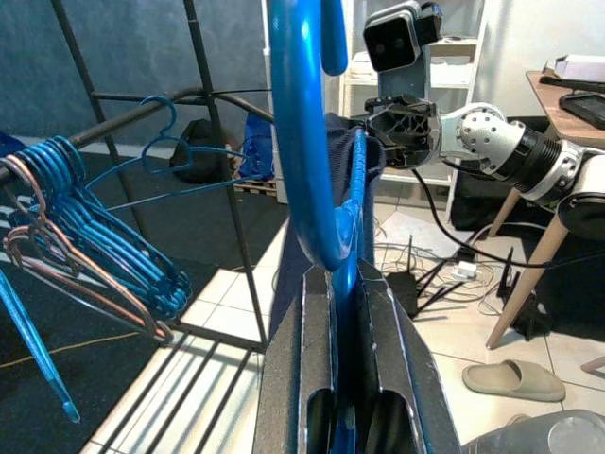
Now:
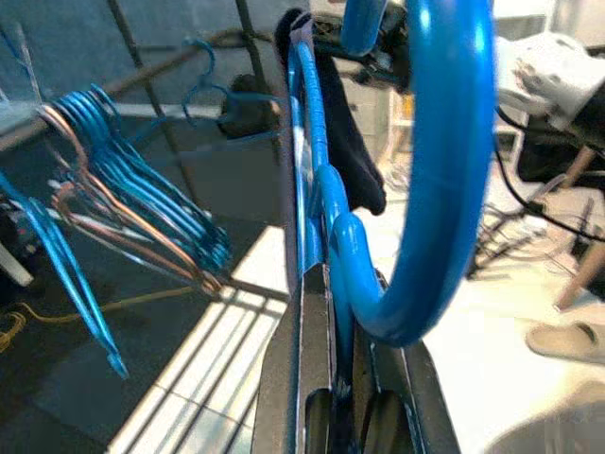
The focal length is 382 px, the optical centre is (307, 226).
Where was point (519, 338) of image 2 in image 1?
[457, 376]
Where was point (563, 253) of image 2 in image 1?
[493, 296]
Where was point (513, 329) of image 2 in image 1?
[452, 368]
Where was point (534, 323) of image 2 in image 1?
[469, 361]
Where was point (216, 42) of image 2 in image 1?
[177, 98]
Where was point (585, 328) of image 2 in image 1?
[512, 365]
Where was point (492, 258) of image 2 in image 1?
[431, 301]
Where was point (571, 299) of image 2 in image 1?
[500, 338]
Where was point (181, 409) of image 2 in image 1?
out of view
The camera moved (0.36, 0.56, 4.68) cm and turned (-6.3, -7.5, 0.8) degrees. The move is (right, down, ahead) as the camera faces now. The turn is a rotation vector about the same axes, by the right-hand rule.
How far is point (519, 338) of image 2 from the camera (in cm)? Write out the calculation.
In image 1: (457, 376)
Lens distortion: small
Corrected for the turn = (457, 376) rotated by (6.3, 7.5, -0.8) degrees = (513, 334)
Parallax in x = 513 − 519 = -6 px, too small to triangulate
Depth ≈ 104.7 cm
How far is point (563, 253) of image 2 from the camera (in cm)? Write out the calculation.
In image 1: (493, 296)
Lens distortion: small
Corrected for the turn = (493, 296) rotated by (6.3, 7.5, -0.8) degrees = (557, 254)
Parallax in x = 557 − 563 = -6 px, too small to triangulate
Depth ≈ 123.3 cm
